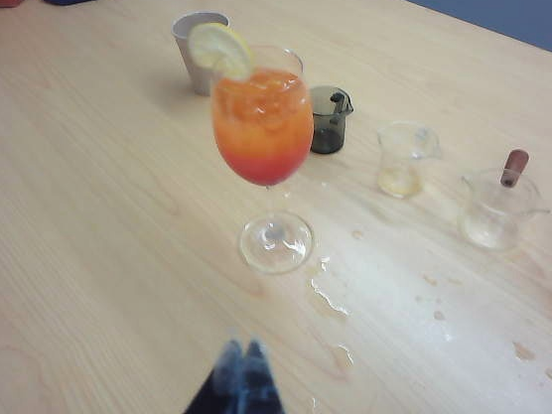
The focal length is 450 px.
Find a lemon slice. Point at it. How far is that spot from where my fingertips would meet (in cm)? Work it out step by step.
Where the fingertips would meet: pixel (245, 350), depth ~ 9.6 cm
Lemon slice: pixel (216, 47), depth ~ 31.6 cm
Ahead = object depth - fingertip depth = 31.6 - 9.6 = 22.0 cm
Right of the fingertips ~ -4.1 cm
Down from the fingertips ~ -12.6 cm
Total distance = sqrt(ahead**2 + right**2 + down**2) = sqrt(22.0**2 + (-4.1)**2 + (-12.6)**2) = 25.7 cm
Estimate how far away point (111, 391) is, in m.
0.360
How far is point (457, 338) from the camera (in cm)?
37.8
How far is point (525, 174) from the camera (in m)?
0.506
